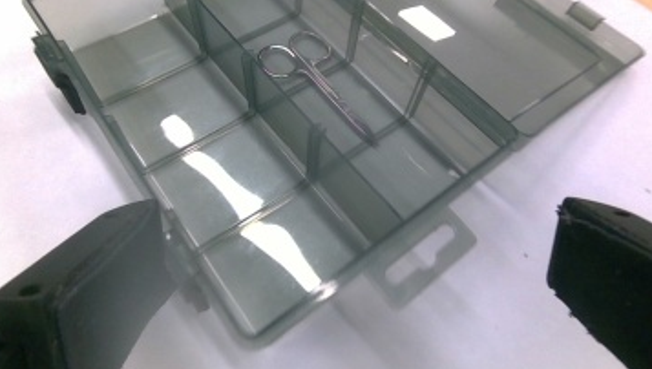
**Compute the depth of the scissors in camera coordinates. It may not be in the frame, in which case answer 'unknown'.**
21.7 centimeters

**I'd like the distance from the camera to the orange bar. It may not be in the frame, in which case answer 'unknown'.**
unknown

